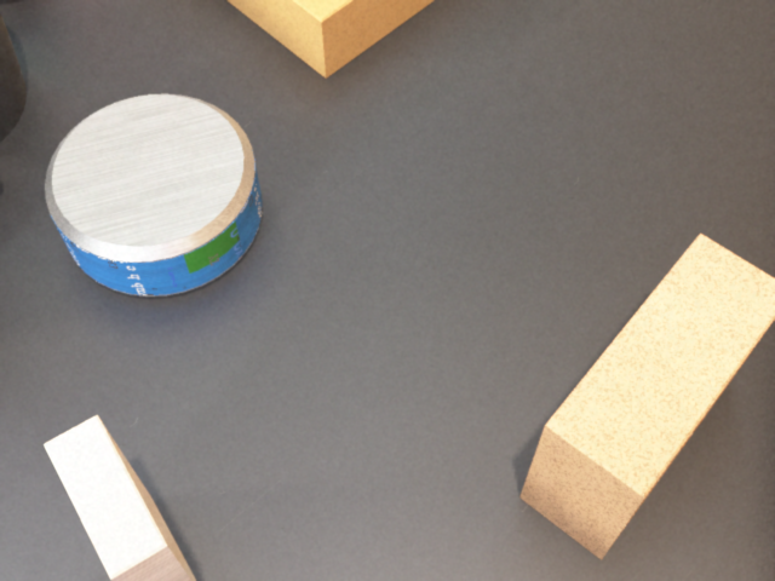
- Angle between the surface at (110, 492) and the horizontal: 0 degrees
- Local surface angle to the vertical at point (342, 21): 0 degrees
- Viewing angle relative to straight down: 30 degrees
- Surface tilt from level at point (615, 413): 0 degrees
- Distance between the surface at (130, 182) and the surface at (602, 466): 216 millimetres
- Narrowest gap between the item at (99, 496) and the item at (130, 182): 84 millimetres
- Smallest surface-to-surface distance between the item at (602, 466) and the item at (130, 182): 150 millimetres
